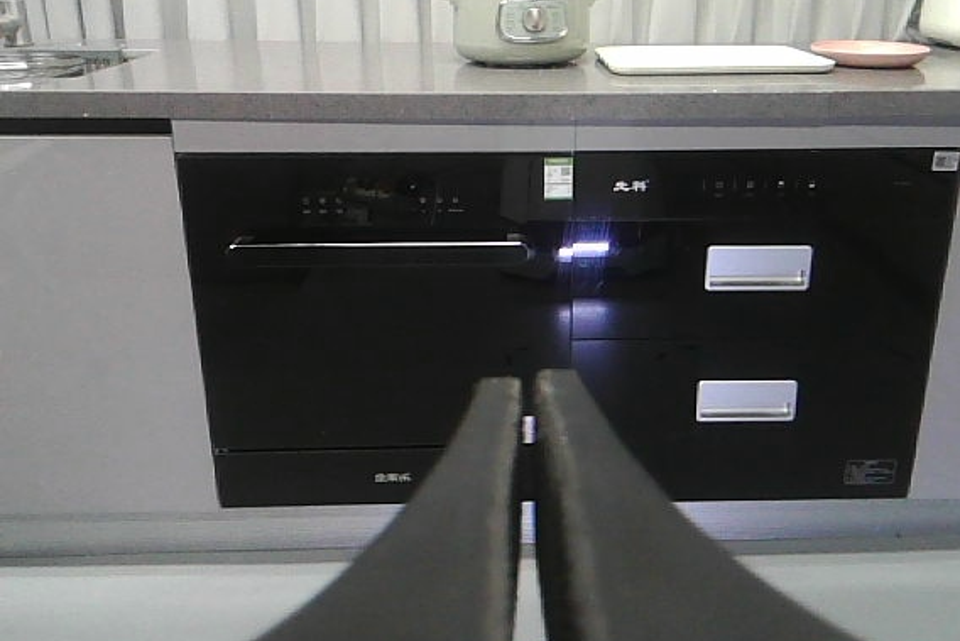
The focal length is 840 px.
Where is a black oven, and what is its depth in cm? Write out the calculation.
Pixel: (737, 298)
Endpoints: (198, 330), (933, 324)
Size in the image = √((933 − 198)² + (330 − 324)²) = 735 px
True size ≈ 117.4 cm
Depth = focal length × true size / size in the image = 840 × 117.4 / 735 = 134.2 cm
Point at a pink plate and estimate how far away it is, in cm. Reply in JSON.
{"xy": [850, 53], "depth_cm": 143.7}
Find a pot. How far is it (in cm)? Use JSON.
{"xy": [512, 22], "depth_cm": 139.1}
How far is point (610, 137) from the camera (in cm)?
125.0
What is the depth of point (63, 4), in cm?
178.6
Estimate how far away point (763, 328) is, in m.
1.36
